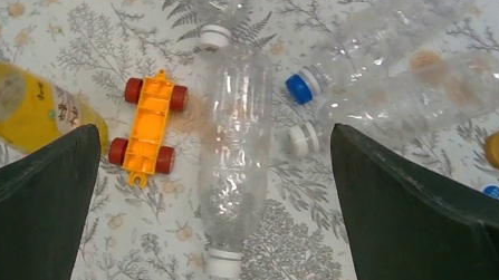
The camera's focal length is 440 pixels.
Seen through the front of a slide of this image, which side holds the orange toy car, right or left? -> left
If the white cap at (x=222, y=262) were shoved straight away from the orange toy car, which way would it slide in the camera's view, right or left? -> right
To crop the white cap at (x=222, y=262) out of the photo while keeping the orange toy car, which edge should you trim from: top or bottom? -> bottom
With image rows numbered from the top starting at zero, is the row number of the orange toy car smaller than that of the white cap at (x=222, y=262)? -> yes
